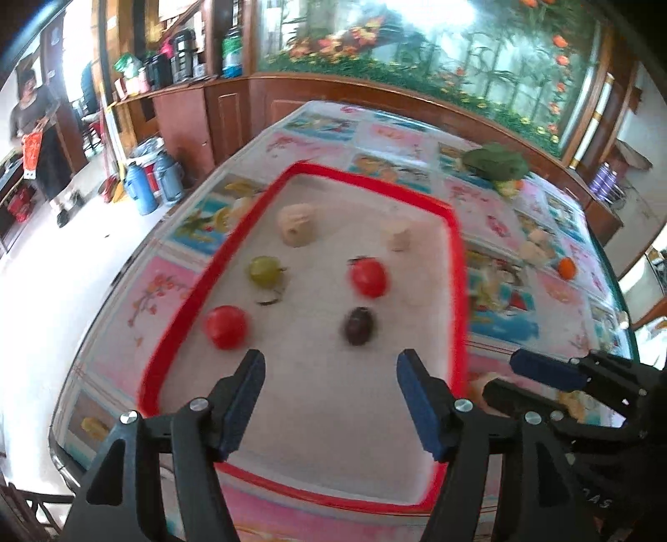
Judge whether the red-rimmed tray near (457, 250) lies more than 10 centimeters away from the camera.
Yes

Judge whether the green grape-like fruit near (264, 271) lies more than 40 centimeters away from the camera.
No

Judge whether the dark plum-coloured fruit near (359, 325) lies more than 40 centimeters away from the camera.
No

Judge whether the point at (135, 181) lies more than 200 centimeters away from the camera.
No

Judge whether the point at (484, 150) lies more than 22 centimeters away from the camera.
Yes

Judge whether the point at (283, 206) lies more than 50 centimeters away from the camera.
No

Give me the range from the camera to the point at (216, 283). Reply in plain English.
Measured from the camera, the point at (216, 283) is 19.3 centimeters away.

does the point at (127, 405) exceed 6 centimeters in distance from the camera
Yes

